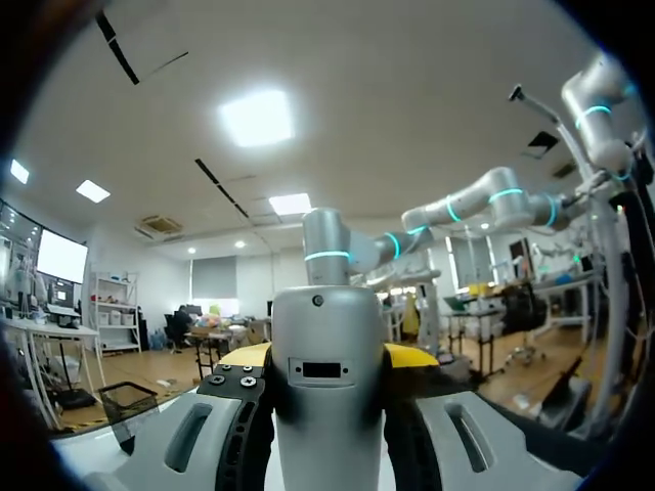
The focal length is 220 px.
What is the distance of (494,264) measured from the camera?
4260mm

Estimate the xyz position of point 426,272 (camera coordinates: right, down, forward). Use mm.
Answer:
(898, 187, 1943)

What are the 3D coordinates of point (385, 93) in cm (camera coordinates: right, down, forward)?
(47.5, -144.1, 152.7)

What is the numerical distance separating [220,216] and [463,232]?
5.082m

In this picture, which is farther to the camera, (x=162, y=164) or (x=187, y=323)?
(x=187, y=323)

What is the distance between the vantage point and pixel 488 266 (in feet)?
13.990

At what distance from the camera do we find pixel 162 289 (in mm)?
4109

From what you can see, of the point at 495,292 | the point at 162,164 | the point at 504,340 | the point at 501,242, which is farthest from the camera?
the point at 501,242

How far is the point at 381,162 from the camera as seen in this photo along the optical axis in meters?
2.565

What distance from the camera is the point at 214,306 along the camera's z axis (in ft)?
6.974

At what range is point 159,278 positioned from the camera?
4.073 metres

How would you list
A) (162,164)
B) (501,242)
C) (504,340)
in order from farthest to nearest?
(501,242) → (504,340) → (162,164)

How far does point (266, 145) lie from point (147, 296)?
175.85 inches

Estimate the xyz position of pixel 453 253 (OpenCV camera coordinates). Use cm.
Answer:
(314.8, 0.1, 501.9)

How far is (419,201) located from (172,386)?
4.760 metres

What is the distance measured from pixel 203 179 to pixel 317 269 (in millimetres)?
2732

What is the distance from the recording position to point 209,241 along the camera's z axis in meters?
4.214

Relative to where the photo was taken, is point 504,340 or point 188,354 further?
point 188,354

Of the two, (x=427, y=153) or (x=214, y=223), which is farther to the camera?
(x=214, y=223)

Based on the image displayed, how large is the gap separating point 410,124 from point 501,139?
1389 mm

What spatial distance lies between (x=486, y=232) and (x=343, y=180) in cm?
393.5

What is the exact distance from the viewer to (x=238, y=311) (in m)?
4.715

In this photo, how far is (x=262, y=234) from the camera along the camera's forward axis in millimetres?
4307
